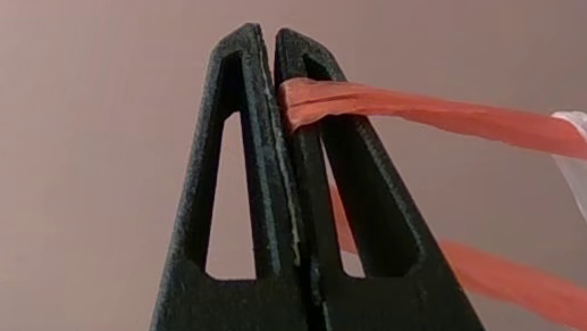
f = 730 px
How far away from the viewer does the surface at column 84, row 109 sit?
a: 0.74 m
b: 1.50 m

a

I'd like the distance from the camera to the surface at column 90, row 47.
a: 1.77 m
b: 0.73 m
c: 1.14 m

b

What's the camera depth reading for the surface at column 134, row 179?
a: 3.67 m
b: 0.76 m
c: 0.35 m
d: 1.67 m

b

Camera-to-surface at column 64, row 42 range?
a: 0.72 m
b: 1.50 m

a

